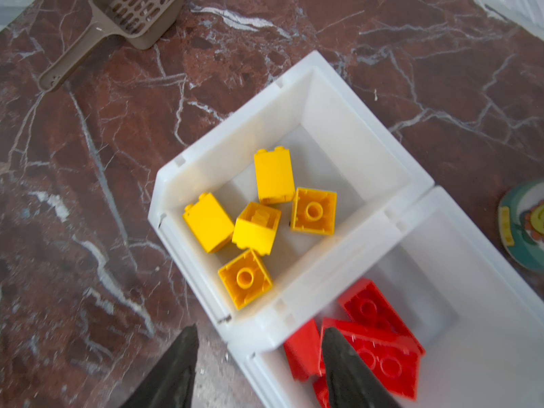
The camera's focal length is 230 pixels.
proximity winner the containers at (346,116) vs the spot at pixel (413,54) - the containers at (346,116)
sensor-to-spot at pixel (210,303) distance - 18 centimetres
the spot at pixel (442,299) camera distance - 21 centimetres
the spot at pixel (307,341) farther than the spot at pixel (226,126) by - 3 centimetres
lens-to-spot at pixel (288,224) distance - 22 centimetres
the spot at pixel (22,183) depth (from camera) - 23 centimetres
